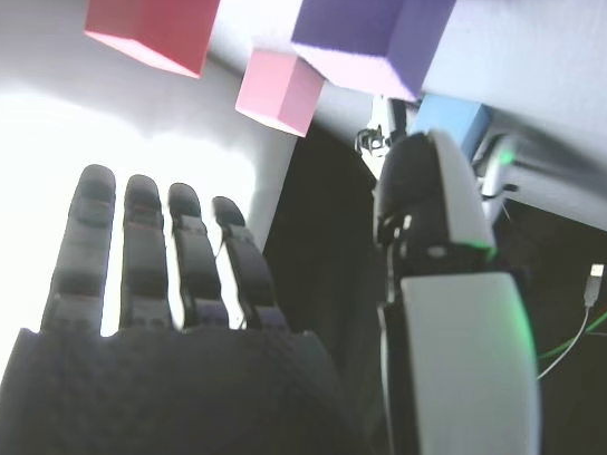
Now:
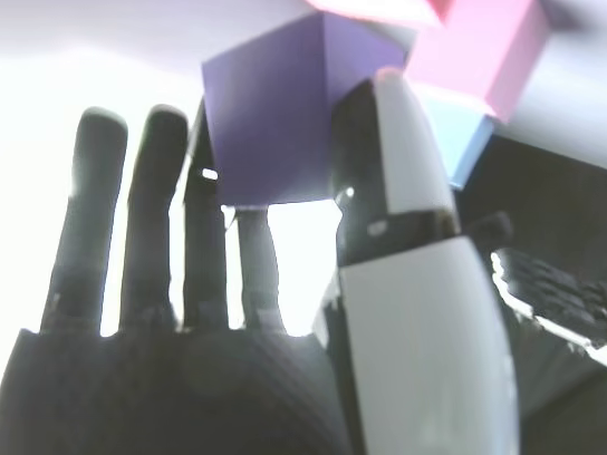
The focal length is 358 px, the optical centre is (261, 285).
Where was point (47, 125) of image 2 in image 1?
out of view
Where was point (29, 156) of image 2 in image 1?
out of view
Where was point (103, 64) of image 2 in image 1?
[38, 99]
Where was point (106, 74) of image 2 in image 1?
[40, 105]
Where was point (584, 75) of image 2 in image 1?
[367, 104]
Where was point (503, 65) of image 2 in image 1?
[284, 98]
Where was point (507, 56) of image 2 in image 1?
[285, 93]
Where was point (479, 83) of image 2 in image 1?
[271, 109]
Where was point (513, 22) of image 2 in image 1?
[286, 73]
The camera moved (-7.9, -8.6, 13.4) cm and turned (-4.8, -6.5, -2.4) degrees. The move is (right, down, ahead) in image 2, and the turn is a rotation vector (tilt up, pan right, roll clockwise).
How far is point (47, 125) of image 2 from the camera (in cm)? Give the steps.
Match in image 1: out of view, so can't triangulate
Depth ≈ 26.5 cm
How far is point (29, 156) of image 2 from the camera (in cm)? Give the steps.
Match in image 1: out of view, so can't triangulate
Depth ≈ 26.8 cm
